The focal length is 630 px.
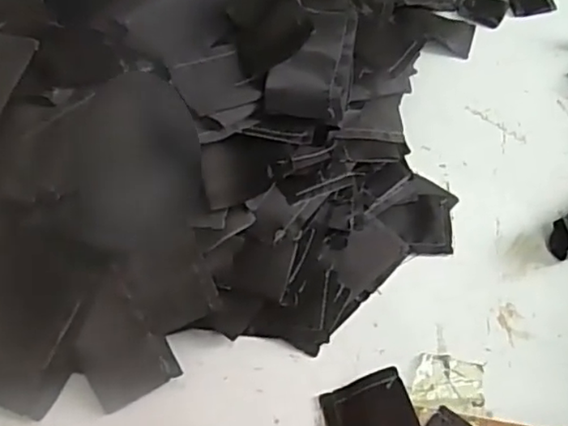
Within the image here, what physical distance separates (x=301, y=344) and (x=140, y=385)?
0.350 ft

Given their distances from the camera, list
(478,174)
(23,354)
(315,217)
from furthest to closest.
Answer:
(478,174), (315,217), (23,354)

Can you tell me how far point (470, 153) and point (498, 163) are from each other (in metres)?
0.026

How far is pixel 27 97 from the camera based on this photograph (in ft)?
1.349

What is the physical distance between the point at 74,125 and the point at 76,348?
0.461 feet

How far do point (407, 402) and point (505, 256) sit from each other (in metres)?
0.148

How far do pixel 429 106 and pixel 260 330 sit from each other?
0.875 ft

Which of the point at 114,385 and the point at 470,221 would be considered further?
the point at 470,221

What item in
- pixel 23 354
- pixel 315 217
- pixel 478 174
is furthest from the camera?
pixel 478 174

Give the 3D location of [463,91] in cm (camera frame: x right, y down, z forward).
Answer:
(17.1, -11.5, 58.7)

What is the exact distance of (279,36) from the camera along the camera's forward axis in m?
0.441

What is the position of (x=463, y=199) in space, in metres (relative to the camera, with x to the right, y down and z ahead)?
(0.149, -0.011, 0.512)

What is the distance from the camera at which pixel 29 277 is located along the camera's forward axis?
415mm

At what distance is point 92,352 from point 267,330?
0.370 feet

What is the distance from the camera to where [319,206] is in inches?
18.07

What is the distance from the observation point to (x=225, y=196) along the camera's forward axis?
1.395 feet

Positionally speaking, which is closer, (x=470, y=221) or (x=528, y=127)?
(x=470, y=221)

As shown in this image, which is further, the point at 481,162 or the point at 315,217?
the point at 481,162

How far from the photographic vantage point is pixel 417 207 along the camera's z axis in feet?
1.646

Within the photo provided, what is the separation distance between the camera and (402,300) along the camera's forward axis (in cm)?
46.1

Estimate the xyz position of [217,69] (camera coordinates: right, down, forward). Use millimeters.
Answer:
(-44, -99, 444)

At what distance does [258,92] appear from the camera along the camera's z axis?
1.434 ft

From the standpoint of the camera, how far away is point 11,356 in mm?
418
